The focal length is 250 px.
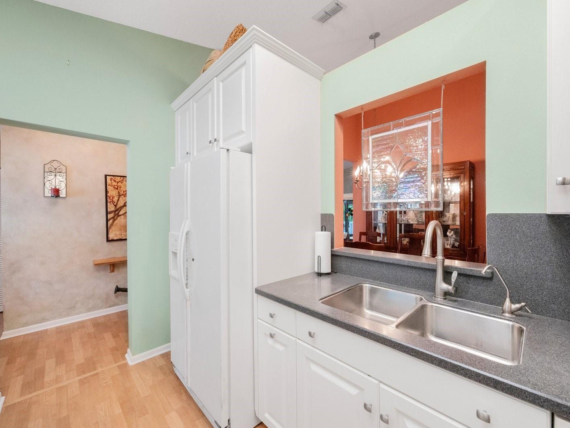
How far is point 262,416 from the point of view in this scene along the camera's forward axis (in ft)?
5.23

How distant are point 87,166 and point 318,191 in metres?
3.33

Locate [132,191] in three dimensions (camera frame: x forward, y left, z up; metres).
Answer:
(2.49, 1.50, 0.22)

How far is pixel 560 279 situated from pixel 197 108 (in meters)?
2.65

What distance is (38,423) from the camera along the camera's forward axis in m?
1.73

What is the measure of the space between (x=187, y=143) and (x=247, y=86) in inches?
42.1

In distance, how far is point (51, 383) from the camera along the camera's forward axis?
214 cm

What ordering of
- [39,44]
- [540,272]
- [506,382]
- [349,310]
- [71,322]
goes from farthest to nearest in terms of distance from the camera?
[71,322] > [39,44] > [349,310] > [540,272] > [506,382]

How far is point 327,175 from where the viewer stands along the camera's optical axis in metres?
2.06

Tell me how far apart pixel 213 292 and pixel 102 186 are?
3.05m

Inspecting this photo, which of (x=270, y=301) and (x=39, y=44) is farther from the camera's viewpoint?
(x=39, y=44)

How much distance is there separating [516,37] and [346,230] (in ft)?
15.0

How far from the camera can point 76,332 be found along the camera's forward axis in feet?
9.97

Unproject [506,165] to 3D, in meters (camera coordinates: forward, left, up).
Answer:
(1.26, -1.09, 0.24)

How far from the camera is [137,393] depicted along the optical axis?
2022mm

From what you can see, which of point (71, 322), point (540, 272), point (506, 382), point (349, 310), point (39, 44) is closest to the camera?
point (506, 382)

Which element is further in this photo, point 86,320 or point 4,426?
point 86,320

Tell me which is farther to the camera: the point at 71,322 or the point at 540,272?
the point at 71,322

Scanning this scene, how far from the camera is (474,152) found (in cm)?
348

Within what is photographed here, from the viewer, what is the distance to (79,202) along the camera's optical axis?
341 centimetres

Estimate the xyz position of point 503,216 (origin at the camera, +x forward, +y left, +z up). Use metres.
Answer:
(1.26, -1.08, -0.01)

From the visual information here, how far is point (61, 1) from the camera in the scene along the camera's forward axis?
2086mm

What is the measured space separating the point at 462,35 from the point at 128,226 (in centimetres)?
296
